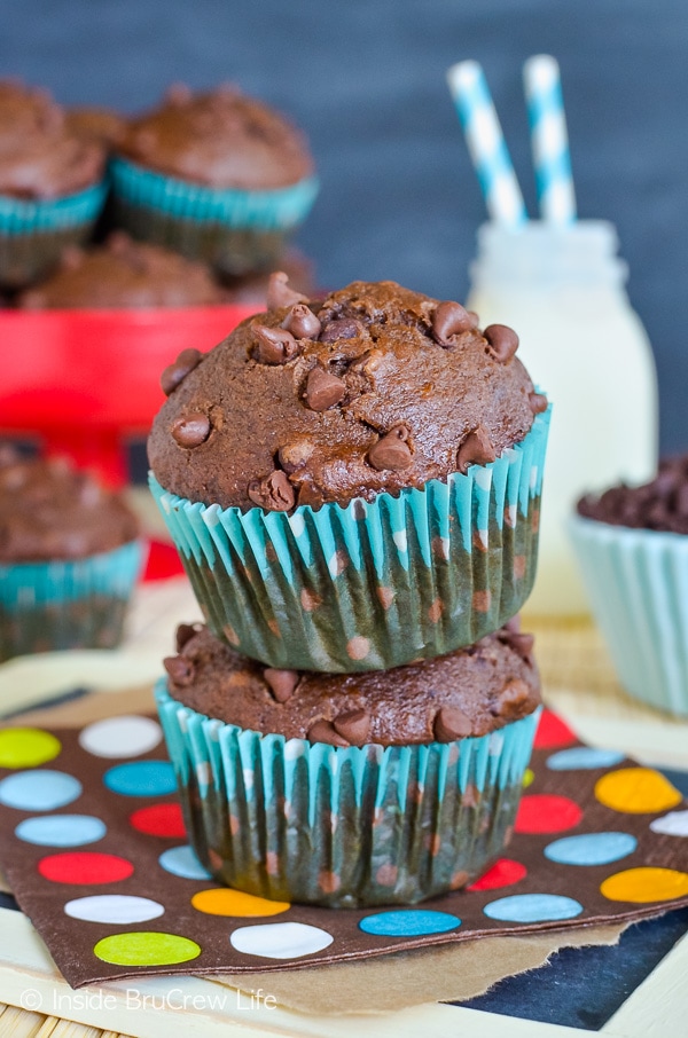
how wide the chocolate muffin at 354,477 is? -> The chocolate muffin at 354,477: about 70 mm.
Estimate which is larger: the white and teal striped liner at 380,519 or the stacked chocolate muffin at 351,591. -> bigger is the stacked chocolate muffin
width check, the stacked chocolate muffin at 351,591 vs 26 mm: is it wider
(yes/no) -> yes
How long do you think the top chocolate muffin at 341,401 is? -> My estimate is 67 mm.
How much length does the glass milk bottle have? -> Looks like 114 mm.
